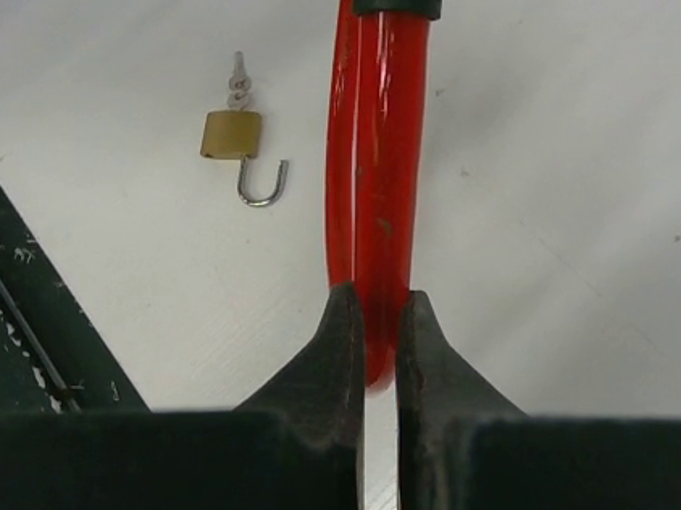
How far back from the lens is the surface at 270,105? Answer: Depth: 433 millimetres.
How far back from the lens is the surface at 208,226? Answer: Depth: 417 millimetres.
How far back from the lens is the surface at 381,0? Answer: Depth: 107 millimetres.
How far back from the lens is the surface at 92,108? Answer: Depth: 469 millimetres.
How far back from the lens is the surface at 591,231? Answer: Depth: 356 millimetres.
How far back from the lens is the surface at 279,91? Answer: Depth: 435 millimetres.
